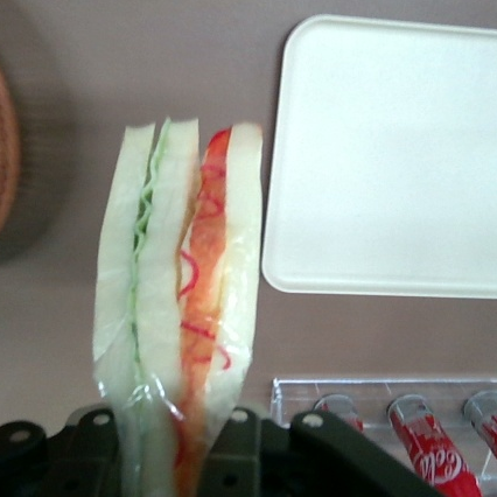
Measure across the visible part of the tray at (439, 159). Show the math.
Physical size ≈ 27.3 cm
Opposite edges: (431, 297), (439, 26)
Size in the image = √((439 - 431)² + (297 - 26)²) = 271 px
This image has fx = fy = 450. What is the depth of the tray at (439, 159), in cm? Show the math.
Depth = focal length · physical size / size in the image = 450 · 27.3 / 271 = 45.3 cm
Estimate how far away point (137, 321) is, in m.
0.12
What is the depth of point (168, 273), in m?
0.12
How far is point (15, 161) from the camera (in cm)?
36.5
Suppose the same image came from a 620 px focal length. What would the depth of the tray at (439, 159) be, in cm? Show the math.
Depth = focal length · physical size / size in the image = 620 · 27.3 / 271 = 62.5 cm
